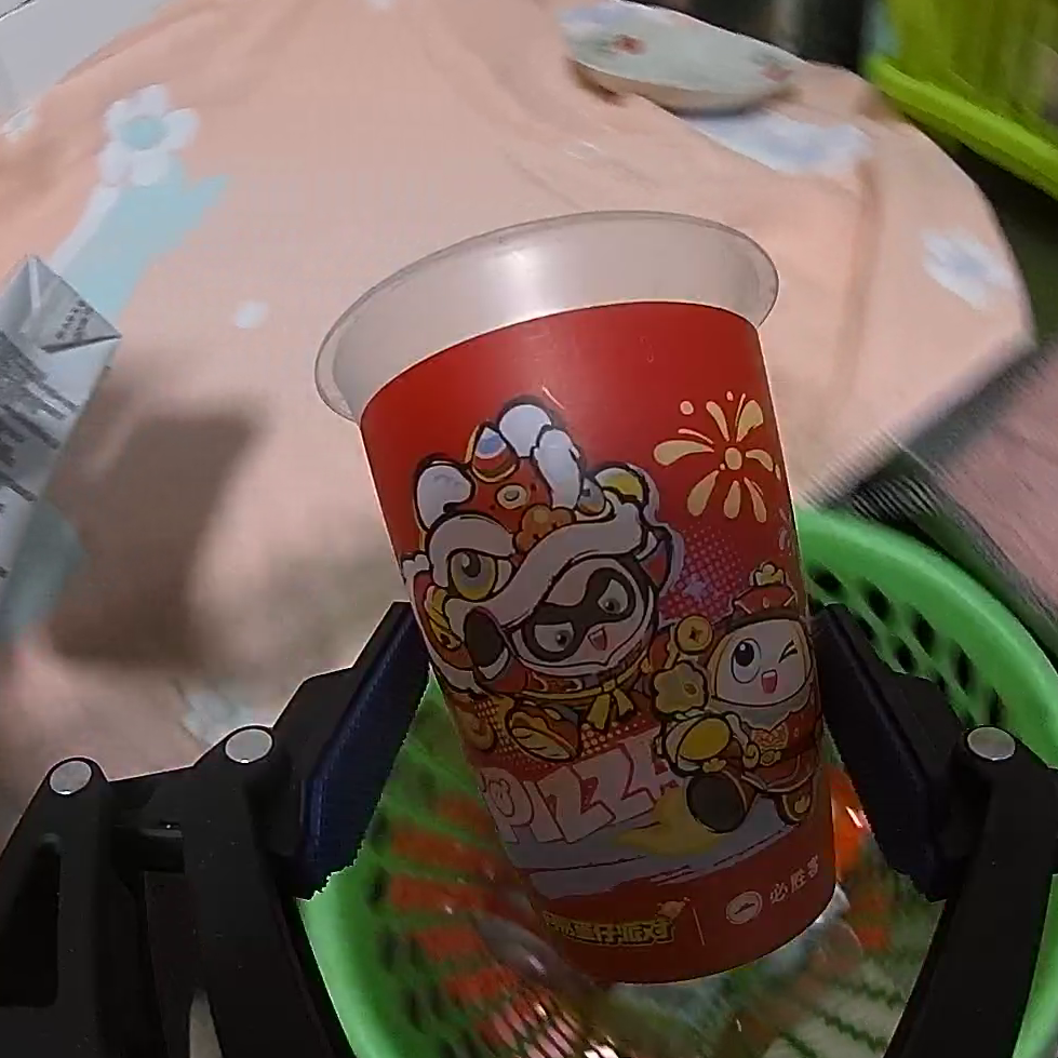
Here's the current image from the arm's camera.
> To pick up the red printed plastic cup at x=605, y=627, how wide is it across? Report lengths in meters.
0.059 m
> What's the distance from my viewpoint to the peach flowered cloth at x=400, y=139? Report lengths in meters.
0.417 m
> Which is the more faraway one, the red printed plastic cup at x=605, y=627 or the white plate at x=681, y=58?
the white plate
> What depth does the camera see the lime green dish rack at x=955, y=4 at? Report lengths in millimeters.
291 mm
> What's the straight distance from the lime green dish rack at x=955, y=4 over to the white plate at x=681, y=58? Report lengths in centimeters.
26.1 cm
